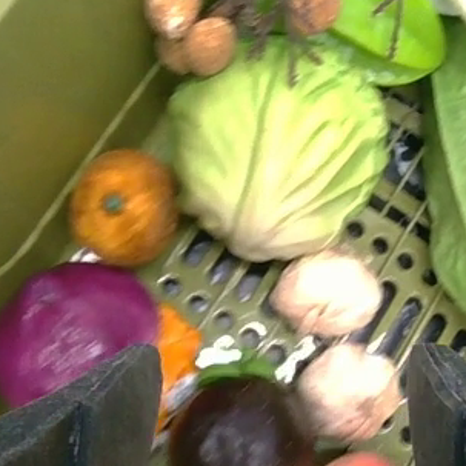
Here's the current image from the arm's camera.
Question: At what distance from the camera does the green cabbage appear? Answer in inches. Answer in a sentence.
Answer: The green cabbage lies at roughly 10.4 in from the camera.

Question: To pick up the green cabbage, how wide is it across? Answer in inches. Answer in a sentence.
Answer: Measured across, the green cabbage comes to 3.8 in.

